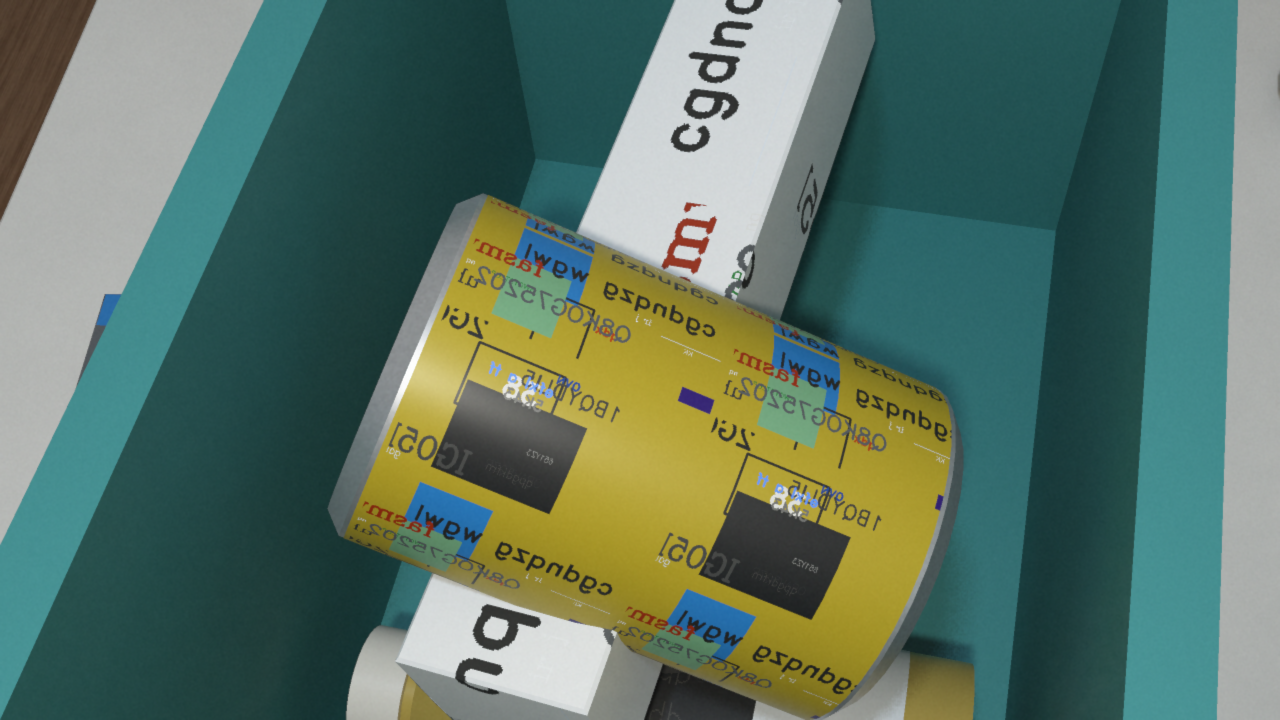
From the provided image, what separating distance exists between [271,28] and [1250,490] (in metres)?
0.298

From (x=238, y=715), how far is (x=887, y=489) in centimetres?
15.6

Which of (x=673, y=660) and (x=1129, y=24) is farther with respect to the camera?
(x=1129, y=24)

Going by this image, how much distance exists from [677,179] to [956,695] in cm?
13.3

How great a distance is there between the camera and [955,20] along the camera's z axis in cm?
41.7

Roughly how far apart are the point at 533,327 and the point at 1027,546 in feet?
0.647

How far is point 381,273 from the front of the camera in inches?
15.05

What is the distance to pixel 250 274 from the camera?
307 millimetres

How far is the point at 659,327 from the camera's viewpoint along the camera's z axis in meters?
0.282

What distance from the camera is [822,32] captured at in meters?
0.359

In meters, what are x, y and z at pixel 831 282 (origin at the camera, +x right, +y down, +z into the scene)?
(0.060, -0.024, 0.478)

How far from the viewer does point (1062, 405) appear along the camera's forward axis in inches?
15.09

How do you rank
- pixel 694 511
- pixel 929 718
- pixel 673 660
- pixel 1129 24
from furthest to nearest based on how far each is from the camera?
pixel 1129 24, pixel 929 718, pixel 673 660, pixel 694 511

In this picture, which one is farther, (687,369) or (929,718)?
(929,718)

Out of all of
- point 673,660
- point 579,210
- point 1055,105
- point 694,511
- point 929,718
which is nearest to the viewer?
point 694,511

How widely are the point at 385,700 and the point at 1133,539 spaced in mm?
193

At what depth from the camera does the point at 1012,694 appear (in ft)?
1.288

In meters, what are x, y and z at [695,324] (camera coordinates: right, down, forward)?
(0.011, -0.007, 0.287)

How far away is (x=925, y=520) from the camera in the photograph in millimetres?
282

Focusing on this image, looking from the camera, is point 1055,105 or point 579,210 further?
point 579,210

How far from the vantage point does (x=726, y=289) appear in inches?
12.88

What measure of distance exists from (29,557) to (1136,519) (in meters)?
0.185

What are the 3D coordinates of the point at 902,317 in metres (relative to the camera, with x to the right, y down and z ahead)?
(0.081, -0.013, 0.470)
